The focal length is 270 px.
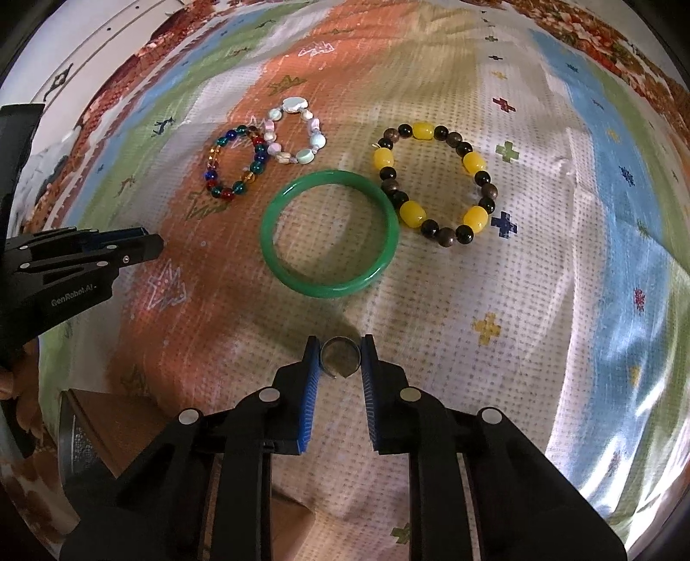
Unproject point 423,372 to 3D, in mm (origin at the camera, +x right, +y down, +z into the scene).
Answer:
(37, 42, 115)

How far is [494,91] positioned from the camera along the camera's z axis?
0.492ft

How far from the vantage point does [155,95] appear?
251 mm

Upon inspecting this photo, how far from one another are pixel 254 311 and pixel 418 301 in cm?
8.4

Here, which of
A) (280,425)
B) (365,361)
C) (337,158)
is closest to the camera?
(280,425)

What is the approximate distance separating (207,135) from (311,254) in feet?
0.53

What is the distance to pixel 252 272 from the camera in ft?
0.46

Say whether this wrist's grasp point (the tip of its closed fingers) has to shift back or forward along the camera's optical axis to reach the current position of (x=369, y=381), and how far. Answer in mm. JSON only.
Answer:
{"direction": "back", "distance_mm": 41}

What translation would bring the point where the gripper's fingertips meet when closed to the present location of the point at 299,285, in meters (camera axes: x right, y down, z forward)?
(-0.023, -0.035, 0.000)

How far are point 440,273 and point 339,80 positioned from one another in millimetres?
185

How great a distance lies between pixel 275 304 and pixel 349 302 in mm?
39

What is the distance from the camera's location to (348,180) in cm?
14.3

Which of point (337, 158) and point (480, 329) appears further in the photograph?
point (337, 158)

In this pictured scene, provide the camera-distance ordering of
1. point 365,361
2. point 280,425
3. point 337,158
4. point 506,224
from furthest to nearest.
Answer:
point 337,158 → point 506,224 → point 365,361 → point 280,425

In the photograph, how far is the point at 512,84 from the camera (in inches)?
5.94

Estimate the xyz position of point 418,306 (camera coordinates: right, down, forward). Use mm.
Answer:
(35, 11, 123)

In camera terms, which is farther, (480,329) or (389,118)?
(389,118)

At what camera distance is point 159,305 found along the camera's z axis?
14.5 centimetres

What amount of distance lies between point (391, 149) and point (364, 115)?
39 mm

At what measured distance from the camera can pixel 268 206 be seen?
0.467 feet

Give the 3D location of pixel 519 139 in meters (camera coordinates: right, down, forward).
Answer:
(0.120, -0.098, 0.133)

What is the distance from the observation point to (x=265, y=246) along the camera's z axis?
0.14 metres

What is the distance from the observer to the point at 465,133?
14.1 cm

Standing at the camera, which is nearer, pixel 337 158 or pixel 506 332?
pixel 506 332

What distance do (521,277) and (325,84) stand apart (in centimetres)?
20.8

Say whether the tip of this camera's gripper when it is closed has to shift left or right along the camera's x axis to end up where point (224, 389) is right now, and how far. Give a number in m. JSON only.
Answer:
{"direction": "left", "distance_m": 0.065}

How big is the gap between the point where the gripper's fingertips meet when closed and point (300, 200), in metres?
0.09
